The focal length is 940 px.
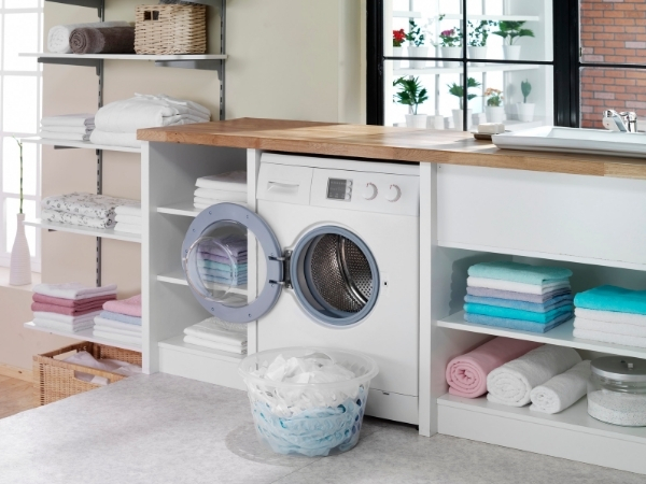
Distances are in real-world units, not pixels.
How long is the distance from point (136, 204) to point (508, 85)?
5.49 ft

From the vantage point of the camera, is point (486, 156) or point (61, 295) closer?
point (486, 156)

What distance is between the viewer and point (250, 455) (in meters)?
2.86

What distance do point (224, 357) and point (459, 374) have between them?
3.01 feet

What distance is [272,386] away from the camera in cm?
281

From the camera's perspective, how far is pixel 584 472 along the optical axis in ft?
8.96

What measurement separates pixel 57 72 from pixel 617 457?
10.7ft

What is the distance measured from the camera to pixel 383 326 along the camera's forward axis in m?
3.06

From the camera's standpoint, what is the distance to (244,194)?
345 centimetres

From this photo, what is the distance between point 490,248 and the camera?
2.85m

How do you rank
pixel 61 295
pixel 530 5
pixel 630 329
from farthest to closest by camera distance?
pixel 61 295, pixel 530 5, pixel 630 329

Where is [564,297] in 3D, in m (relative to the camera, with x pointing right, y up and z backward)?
(0.77, -0.18, -3.00)

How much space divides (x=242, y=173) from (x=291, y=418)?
49.0 inches

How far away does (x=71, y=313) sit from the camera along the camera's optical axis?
4.16 m

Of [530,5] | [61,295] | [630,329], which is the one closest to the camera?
[630,329]

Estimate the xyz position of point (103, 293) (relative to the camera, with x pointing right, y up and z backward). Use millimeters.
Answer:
(-1001, -234, -4309)

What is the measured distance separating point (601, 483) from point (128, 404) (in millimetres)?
1596

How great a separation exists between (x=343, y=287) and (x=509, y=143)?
0.86 m

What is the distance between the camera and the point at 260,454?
2.87 meters

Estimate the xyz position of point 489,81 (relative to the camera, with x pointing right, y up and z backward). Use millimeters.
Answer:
(647, 626, -3670)

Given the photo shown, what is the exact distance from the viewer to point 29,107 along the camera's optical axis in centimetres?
531

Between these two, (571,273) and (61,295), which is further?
(61,295)
